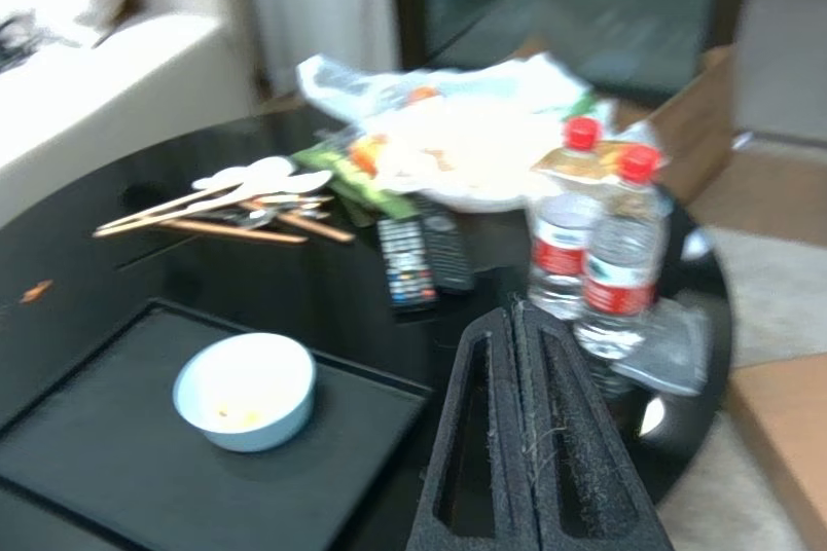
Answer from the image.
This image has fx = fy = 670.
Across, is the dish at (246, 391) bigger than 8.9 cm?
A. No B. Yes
B
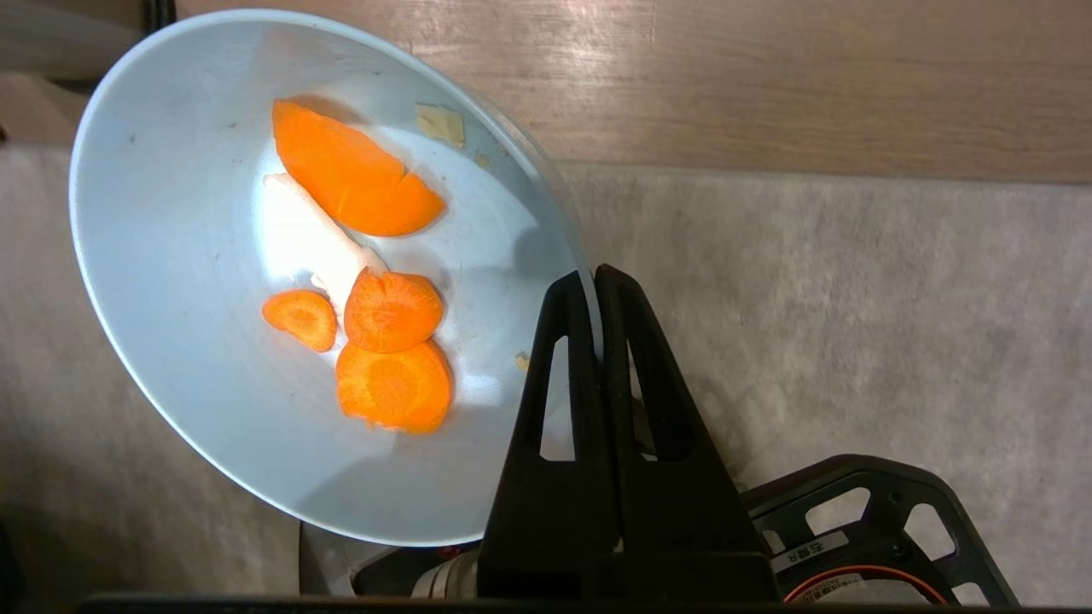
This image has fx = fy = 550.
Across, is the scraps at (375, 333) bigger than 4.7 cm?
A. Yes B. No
B
